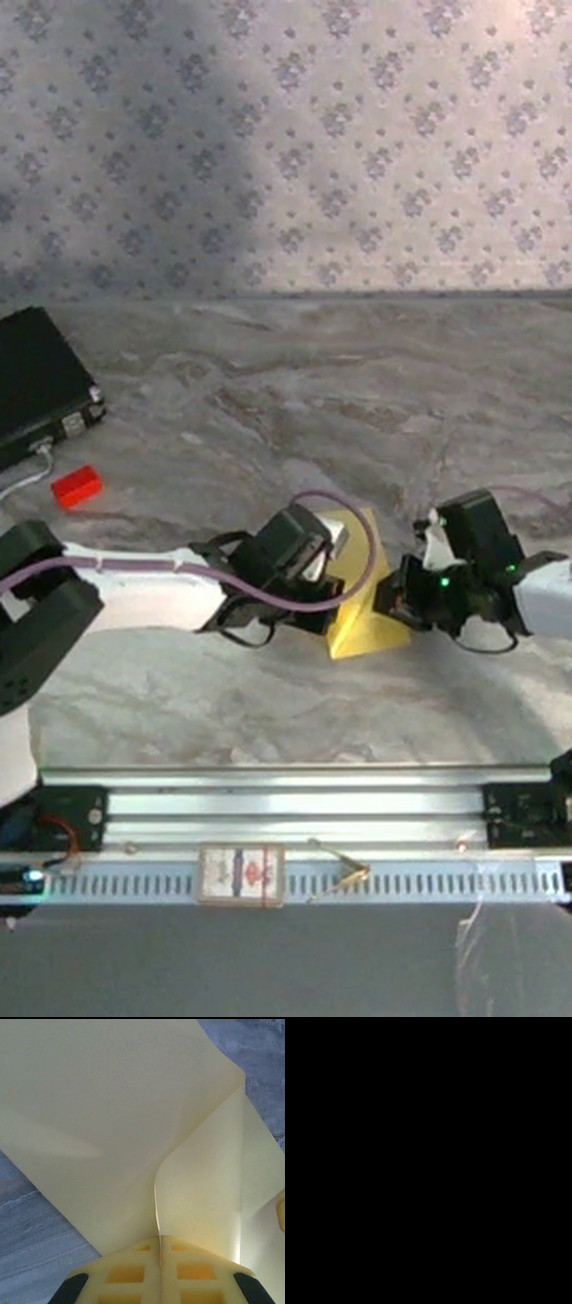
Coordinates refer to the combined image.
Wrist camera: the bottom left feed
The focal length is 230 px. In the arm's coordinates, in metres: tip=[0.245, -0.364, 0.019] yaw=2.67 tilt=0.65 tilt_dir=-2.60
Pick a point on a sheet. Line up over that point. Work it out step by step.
Sheet: pixel (142, 1114)
Where the gripper would land: (157, 1248)
Error right in the picture ≈ -0.007 m
Error up in the picture ≈ 0.054 m
Picture right, in the arm's axes = (cos(yaw), sin(yaw)) = (cos(2.67), sin(2.67)) = (-0.891, 0.454)
Picture up, in the arm's axes = (-sin(yaw), cos(yaw)) = (-0.454, -0.891)
Move = error right * picture right + error up * picture up = -0.007 * (-0.891, 0.454) + 0.054 * (-0.454, -0.891) = (-0.018, -0.051) m
Target = tip + move = (0.245, -0.364) + (-0.018, -0.051) = (0.227, -0.415) m
Distance to move = sqrt((-0.018)^2 + (-0.051)^2) = 0.054 m
Lined up before the move (within 0.02 m)? 0.054 >= 0.02, so no
